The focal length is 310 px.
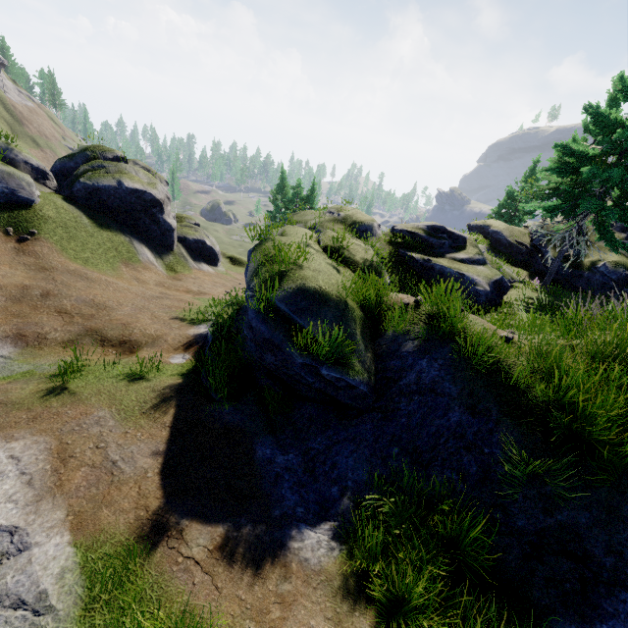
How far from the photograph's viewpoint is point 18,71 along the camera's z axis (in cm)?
7975

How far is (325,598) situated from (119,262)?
17.5 meters

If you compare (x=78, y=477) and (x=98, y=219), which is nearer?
(x=78, y=477)

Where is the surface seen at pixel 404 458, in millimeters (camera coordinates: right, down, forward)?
(1628, 2596, 5633)

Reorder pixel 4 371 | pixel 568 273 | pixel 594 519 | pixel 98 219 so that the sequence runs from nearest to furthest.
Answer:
1. pixel 594 519
2. pixel 4 371
3. pixel 98 219
4. pixel 568 273

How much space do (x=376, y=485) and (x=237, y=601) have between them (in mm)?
2590

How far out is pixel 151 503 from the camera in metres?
4.80

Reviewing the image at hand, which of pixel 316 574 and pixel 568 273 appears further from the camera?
pixel 568 273

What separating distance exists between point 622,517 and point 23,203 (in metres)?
20.6

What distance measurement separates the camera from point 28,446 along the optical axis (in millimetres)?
5383

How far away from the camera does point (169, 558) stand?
4.16 metres

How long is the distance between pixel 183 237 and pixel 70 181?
7.53 m

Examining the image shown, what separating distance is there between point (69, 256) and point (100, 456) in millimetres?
12383

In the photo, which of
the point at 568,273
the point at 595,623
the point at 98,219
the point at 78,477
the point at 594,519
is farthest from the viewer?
the point at 568,273

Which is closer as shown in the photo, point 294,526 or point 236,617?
point 236,617

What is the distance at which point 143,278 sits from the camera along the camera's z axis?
1723 centimetres

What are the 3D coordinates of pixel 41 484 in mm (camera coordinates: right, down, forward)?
(-4194, 2622, 4836)

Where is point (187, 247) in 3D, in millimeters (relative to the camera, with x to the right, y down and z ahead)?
(-9525, -5003, 23719)

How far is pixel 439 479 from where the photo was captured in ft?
17.1

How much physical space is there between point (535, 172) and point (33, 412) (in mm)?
46378

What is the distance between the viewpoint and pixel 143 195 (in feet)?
61.6

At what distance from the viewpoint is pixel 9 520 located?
14.2 feet

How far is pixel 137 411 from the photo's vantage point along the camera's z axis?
6.57m
